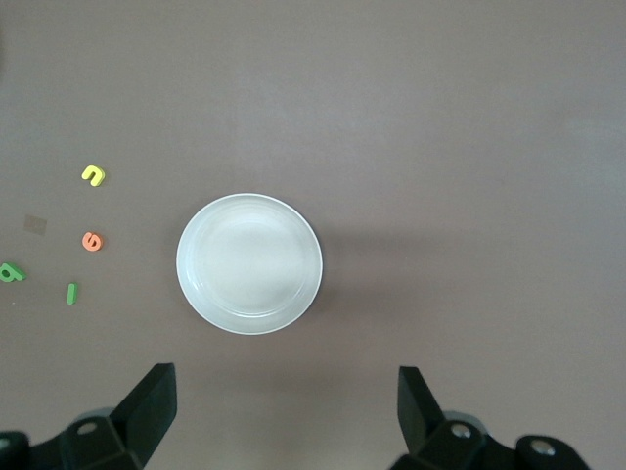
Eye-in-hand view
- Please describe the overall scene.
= A round white plate rests near the centre of a plain greyish-brown surface, with several small, colourful letter-shaped pieces scattered to its left. Two black gripper fingers extend into view from the bottom edge.
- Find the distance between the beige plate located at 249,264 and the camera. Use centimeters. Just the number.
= 53.7
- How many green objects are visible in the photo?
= There are two green objects visible.
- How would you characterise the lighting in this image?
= Soft and somewhat dim, with faint shadows.
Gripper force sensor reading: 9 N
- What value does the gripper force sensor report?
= The gripper force sensor reports 9 N.
